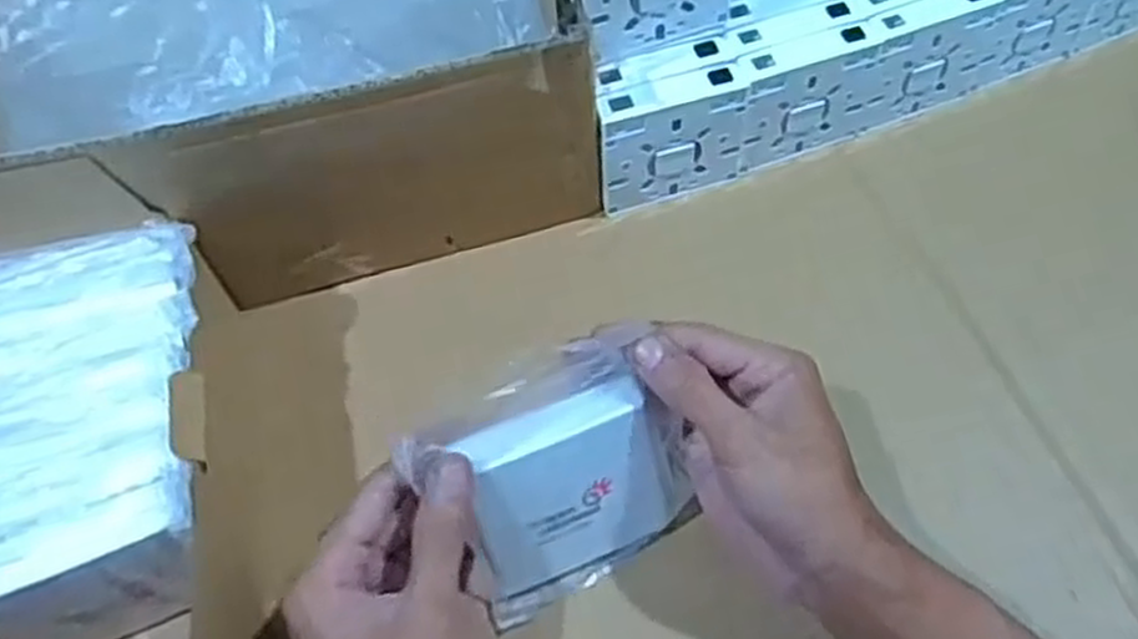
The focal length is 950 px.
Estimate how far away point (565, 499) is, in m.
0.41
